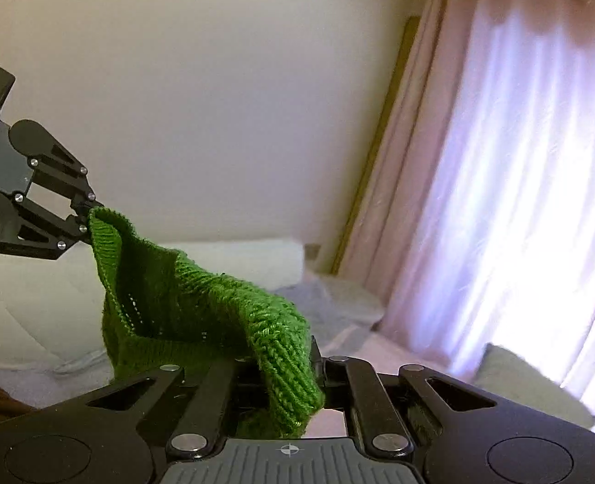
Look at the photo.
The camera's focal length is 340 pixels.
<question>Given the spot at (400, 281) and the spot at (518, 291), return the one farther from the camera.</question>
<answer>The spot at (400, 281), I'd say.</answer>
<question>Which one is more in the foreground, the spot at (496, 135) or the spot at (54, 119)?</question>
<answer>The spot at (54, 119) is closer.</answer>
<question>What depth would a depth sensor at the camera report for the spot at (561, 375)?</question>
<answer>It's about 115 centimeters away.</answer>
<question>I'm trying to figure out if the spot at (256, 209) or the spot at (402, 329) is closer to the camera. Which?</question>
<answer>Looks like the spot at (256, 209).</answer>
